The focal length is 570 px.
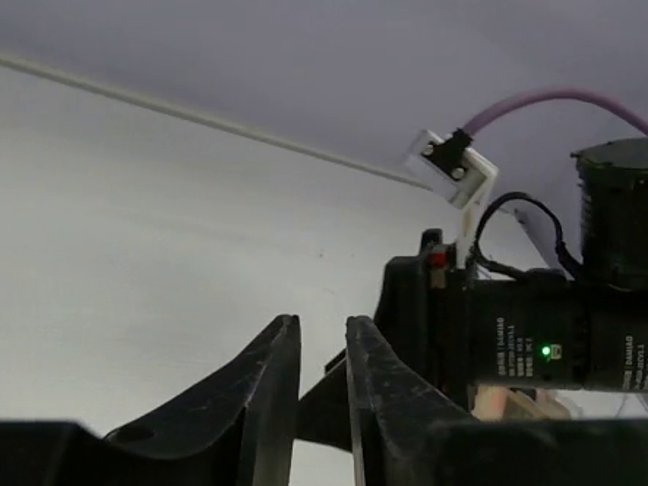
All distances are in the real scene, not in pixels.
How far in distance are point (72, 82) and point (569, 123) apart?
2.355 feet

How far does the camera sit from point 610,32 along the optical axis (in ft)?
2.602

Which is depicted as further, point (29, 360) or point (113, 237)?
point (113, 237)

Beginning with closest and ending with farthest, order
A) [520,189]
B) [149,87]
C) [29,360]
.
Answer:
[29,360], [149,87], [520,189]

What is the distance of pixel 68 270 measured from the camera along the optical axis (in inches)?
17.22

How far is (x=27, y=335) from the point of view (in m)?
0.382

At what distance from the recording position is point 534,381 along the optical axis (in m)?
0.257

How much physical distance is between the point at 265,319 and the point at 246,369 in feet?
1.319

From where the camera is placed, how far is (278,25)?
67.2 centimetres

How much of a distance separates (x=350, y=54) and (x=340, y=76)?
0.104 ft

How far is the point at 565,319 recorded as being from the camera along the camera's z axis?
0.253m

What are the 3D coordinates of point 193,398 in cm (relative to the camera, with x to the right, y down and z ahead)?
(-2.0, 2.4, 9.0)

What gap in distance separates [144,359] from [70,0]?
40.0 cm

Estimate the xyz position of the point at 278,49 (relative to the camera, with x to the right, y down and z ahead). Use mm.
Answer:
(-54, -231, 694)

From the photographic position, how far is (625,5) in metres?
0.766

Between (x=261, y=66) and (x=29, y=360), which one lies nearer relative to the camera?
(x=29, y=360)

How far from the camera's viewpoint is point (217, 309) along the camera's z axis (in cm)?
48.2

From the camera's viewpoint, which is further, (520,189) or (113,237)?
(520,189)

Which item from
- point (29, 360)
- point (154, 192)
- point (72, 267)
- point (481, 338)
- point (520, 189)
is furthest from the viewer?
point (520, 189)

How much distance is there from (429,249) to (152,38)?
507 mm

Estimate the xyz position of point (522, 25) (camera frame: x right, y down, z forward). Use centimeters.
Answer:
(26.2, -28.6, 75.1)

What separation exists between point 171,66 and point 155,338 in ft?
1.224

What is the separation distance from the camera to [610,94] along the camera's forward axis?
2.891 feet
